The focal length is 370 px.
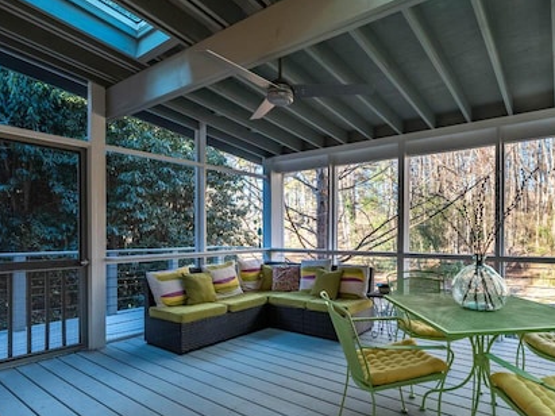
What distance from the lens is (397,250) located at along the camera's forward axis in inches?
202

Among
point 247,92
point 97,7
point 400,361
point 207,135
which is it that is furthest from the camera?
point 207,135

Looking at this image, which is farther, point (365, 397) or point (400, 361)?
point (365, 397)

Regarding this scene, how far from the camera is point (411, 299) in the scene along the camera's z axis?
2.76 metres

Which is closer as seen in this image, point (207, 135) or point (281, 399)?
point (281, 399)

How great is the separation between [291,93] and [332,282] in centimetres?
257

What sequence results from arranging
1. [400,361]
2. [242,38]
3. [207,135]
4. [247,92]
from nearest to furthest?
[400,361], [242,38], [247,92], [207,135]

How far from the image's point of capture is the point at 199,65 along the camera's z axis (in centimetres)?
363

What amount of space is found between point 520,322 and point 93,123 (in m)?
4.65

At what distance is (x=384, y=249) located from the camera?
5.61 meters

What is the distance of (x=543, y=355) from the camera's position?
7.20 ft

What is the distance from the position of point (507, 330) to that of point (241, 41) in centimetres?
294

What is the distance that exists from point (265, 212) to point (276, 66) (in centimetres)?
323

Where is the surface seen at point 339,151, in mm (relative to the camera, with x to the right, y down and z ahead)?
(1054, -904, 5958)

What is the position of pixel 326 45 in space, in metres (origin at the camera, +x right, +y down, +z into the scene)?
(0.50, -1.57, 3.62)

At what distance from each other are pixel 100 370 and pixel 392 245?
4.02 metres

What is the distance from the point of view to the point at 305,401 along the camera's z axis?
273cm

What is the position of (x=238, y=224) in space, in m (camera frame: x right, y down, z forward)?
(-0.61, 0.31, 6.41)

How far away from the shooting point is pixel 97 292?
448cm

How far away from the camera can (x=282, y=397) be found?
283 centimetres

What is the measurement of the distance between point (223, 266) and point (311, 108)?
2.49 meters

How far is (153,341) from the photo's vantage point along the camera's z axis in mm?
4407

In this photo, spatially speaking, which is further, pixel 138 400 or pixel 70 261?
pixel 70 261
